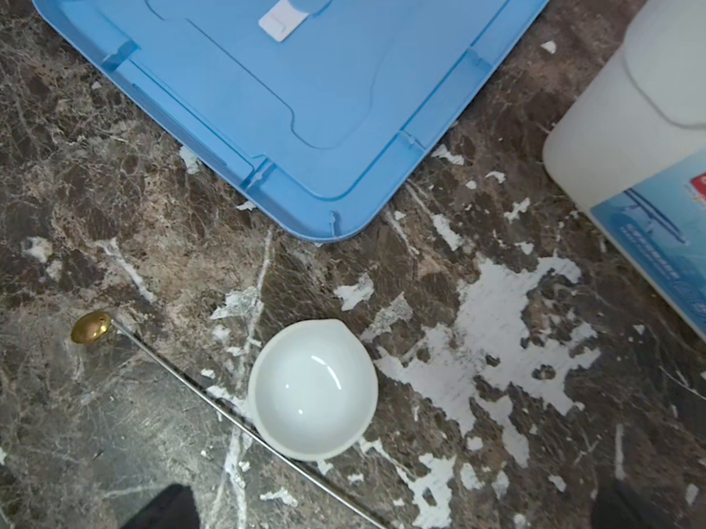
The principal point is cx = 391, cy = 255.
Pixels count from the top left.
Assuming the axes x right, y down, z forward, what is the location of the blue lid in meters relative to the camera?

(-0.058, -0.146, 0.271)

